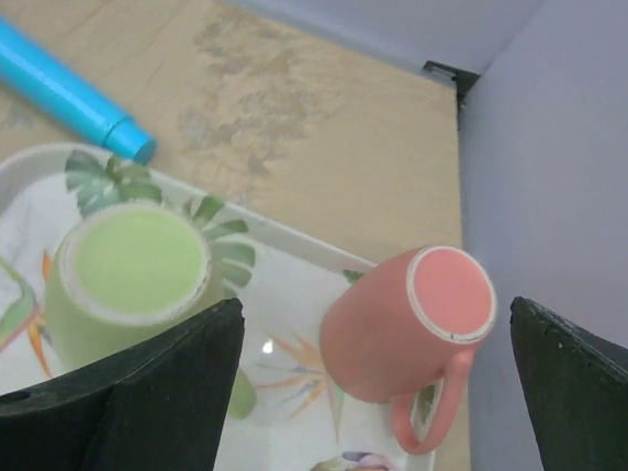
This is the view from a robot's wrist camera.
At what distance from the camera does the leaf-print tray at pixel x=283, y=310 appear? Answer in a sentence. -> The leaf-print tray at pixel x=283, y=310 lies at roughly 322 millimeters from the camera.
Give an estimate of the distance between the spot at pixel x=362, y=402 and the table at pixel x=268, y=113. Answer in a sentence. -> The estimated distance from the table at pixel x=268, y=113 to the spot at pixel x=362, y=402 is 238 millimeters.
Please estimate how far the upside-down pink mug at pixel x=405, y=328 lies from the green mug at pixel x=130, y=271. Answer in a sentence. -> In the real scene, the upside-down pink mug at pixel x=405, y=328 and the green mug at pixel x=130, y=271 are separated by 129 millimeters, point to point.
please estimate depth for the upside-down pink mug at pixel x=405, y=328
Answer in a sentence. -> The distance between the lens and the upside-down pink mug at pixel x=405, y=328 is 237 millimeters.
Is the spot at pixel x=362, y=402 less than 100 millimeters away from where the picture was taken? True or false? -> false
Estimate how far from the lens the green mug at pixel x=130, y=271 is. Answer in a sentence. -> Measured from the camera, the green mug at pixel x=130, y=271 is 203 millimeters away.
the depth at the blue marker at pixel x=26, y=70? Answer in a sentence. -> Along the camera's viewing axis, the blue marker at pixel x=26, y=70 is 321 millimeters out.
